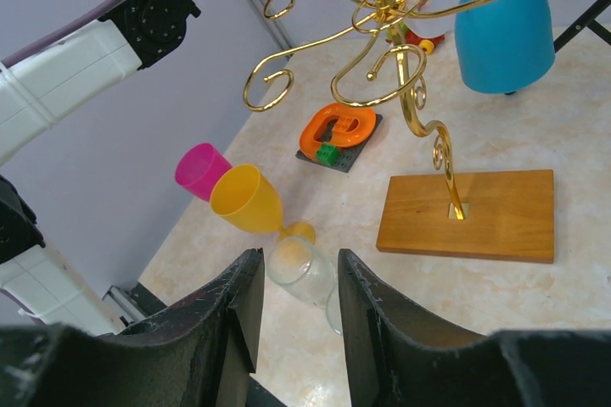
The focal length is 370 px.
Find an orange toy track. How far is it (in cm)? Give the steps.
Position in the image: (354, 126)
Endpoints: (299, 141), (374, 113)
Size in the image = sqrt((374 - 299)**2 + (141 - 113)**2) = 80 px
True size ~ 14.8 cm
Depth = focal length * true size / size in the image = 370 * 14.8 / 80 = 68.5 cm
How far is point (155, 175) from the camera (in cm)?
80.8
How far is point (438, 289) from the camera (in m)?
0.464
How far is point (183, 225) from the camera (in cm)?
79.1
